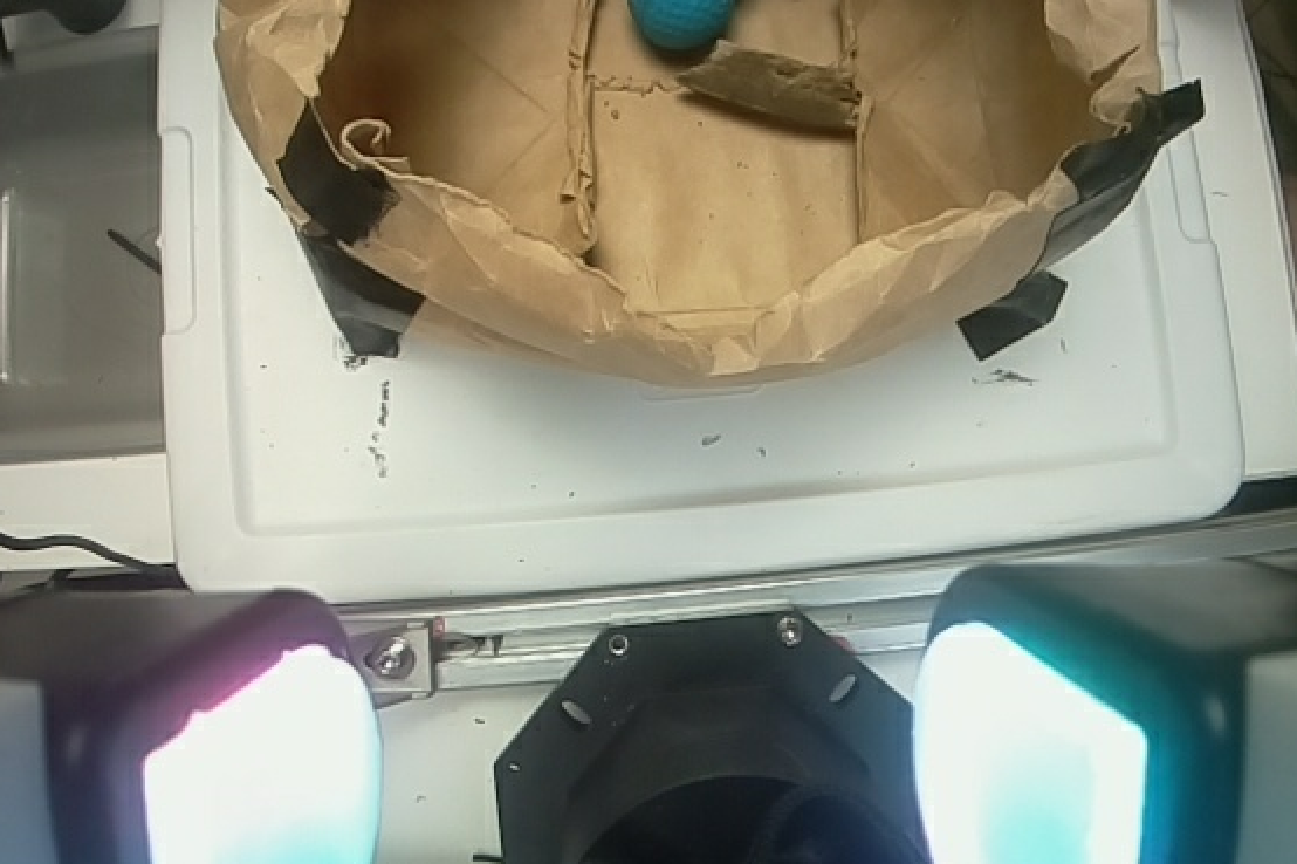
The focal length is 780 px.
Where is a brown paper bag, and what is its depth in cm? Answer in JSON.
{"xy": [453, 104], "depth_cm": 29.9}
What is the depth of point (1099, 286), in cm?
29.2
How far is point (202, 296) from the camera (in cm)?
29.7
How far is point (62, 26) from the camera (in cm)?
33.3
